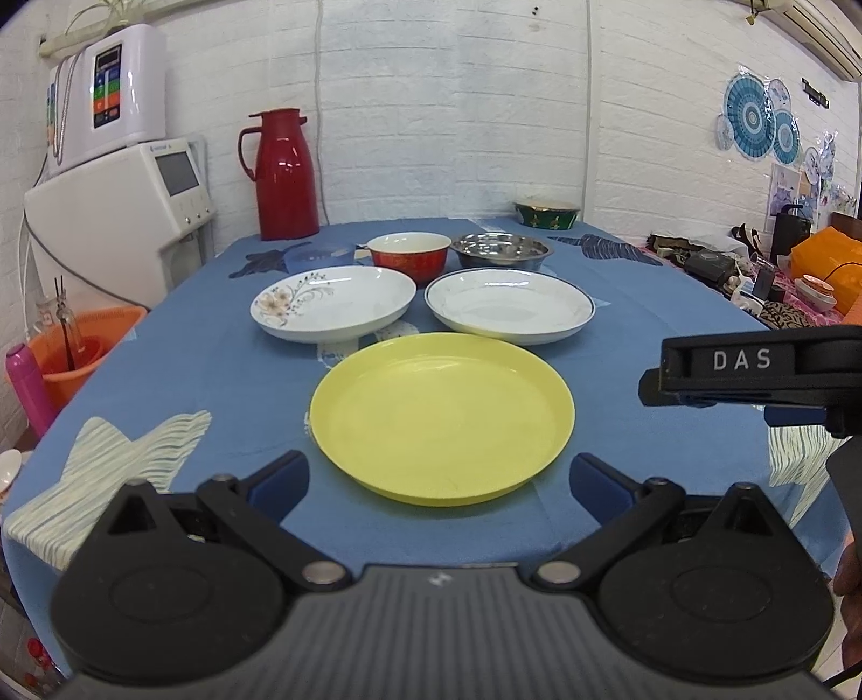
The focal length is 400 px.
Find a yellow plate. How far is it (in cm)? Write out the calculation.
Position in the image: (442, 415)
Edges: (308, 420), (574, 420)
Size in pixels = 574 - 308 = 266 px
Real size ≈ 17.6 cm
Distance from the camera = focal length · real size / size in pixels = 400 · 17.6 / 266 = 26.5 cm
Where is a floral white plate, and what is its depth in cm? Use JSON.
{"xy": [334, 305], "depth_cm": 45.2}
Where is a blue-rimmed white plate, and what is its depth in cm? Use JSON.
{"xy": [509, 307], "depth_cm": 43.9}
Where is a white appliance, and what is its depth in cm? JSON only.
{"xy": [119, 216], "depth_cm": 56.7}
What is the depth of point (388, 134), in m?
0.822
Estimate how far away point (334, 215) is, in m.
0.896
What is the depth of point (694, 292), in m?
0.529
